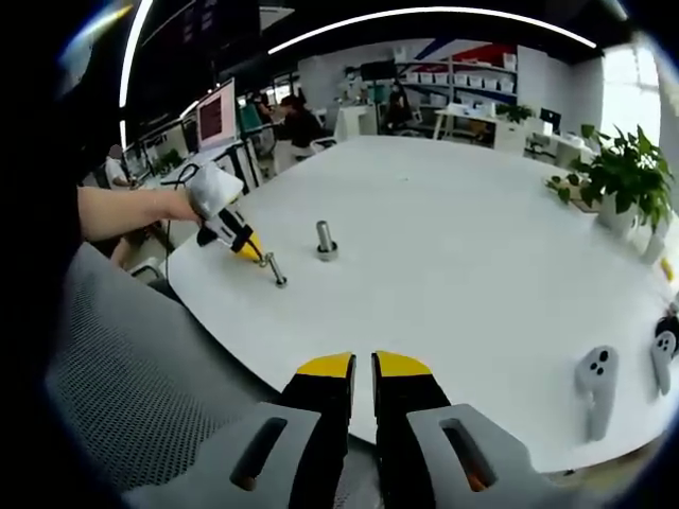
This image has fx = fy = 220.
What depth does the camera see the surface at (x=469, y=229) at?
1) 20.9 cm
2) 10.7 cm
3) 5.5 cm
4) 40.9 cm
4
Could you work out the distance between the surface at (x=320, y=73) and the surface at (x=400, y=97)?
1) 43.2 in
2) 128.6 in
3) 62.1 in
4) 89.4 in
4
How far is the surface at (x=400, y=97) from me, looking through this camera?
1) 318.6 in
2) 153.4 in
2
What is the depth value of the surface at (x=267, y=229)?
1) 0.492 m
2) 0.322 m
1
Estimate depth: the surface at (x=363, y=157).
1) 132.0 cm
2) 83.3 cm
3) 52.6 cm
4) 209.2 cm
2
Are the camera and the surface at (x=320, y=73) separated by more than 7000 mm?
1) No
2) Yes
1
